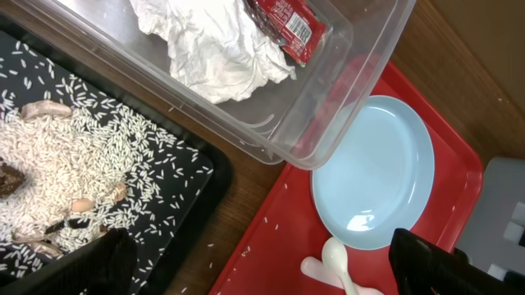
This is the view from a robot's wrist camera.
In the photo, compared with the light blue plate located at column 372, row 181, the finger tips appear lower.
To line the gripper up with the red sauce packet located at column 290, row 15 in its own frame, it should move 3 centimetres to the right and 8 centimetres up.
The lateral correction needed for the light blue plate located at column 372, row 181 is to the right.
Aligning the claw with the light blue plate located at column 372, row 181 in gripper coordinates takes 14 centimetres to the right and 11 centimetres down.
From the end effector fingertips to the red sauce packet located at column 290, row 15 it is 24 centimetres.
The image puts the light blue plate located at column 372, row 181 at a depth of 34 centimetres.
